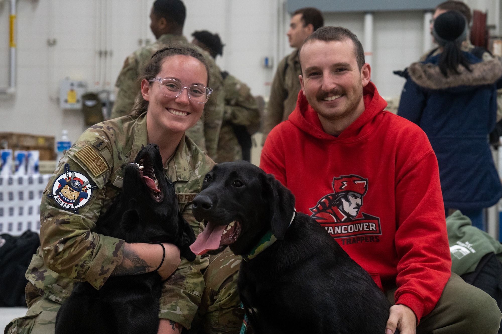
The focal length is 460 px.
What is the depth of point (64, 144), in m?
4.945
